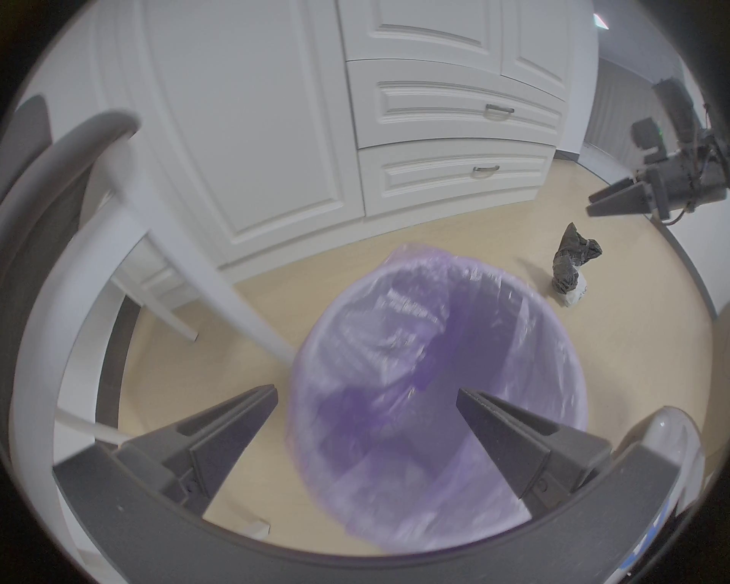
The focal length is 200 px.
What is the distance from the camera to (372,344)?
0.585 feet

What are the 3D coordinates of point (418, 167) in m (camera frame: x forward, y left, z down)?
(0.444, -0.138, -0.322)

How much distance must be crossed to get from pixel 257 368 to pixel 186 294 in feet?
1.275

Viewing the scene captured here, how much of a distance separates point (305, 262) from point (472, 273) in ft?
1.565

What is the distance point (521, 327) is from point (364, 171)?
43.9 cm

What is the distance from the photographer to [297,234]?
48.9 cm

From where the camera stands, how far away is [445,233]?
56.6 centimetres

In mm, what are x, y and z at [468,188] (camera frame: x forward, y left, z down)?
(530, -326, -329)

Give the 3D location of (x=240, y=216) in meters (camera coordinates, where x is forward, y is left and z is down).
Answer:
(0.398, 0.290, -0.180)

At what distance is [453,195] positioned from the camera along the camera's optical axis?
540 millimetres

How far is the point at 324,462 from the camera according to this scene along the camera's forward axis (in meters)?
0.104

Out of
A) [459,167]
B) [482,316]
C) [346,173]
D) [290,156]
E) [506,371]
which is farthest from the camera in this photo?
[459,167]

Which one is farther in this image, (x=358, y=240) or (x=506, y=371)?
(x=358, y=240)

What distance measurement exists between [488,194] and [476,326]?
639 mm

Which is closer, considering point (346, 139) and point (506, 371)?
point (506, 371)

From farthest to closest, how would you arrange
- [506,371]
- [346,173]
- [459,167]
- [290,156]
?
[459,167]
[346,173]
[290,156]
[506,371]

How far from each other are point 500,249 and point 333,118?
546 millimetres

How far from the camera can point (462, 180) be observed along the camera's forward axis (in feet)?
1.652

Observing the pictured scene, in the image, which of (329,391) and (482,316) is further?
(482,316)

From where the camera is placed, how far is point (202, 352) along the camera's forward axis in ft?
1.374

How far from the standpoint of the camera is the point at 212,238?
40.7cm

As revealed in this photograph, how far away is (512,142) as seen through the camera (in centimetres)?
41.6

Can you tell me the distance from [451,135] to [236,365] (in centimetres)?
75.7
